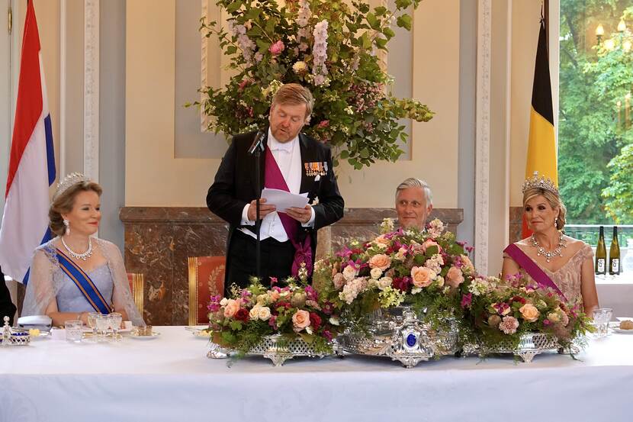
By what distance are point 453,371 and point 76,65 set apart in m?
5.65

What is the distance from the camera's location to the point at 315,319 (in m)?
4.33

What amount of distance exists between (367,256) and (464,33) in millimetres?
5765

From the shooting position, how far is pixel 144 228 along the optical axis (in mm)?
9302

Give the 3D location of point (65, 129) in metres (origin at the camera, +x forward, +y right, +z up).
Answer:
(9.33, -1.61, 0.52)

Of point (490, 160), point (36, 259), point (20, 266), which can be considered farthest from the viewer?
point (490, 160)

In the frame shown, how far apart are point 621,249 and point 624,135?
2.21m

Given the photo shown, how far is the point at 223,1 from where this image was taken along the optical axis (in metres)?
7.57

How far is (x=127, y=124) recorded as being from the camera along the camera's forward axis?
933 cm

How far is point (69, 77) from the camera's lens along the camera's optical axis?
9.32 meters

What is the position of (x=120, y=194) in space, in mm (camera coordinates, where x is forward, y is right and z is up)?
(9504, -1280, 105)

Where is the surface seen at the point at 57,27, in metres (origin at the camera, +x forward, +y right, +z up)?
(9.25, -1.65, 1.17)

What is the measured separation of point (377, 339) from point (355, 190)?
17.3 ft

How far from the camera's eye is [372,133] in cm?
787

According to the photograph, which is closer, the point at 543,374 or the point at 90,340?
the point at 543,374

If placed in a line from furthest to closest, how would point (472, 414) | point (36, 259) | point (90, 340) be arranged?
point (36, 259), point (90, 340), point (472, 414)

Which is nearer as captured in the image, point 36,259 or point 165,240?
point 36,259

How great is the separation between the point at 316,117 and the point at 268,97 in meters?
0.32

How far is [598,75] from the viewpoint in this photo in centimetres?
1169

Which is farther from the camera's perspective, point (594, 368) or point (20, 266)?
point (20, 266)

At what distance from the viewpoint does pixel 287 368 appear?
13.9 ft

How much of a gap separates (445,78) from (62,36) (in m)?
2.54

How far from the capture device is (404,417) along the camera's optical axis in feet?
13.6
